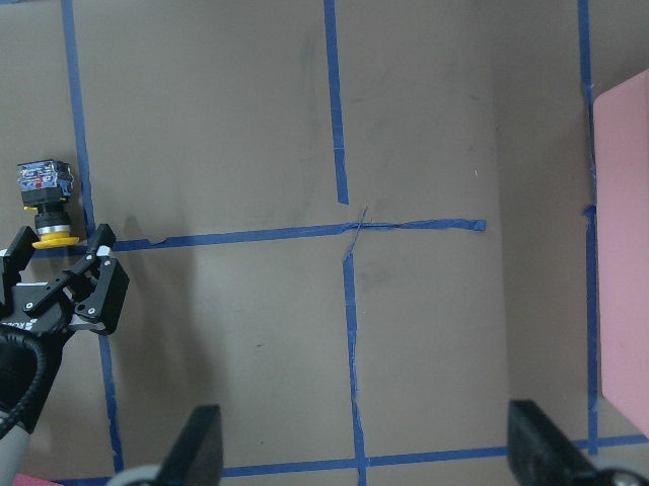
(1) which one is more distant the surface at (571, 293) or the surface at (567, 463)
Solution: The surface at (571, 293) lies farther out.
(2) which one is more distant the surface at (579, 434) or the surface at (31, 322)
Solution: The surface at (579, 434) lies farther out.
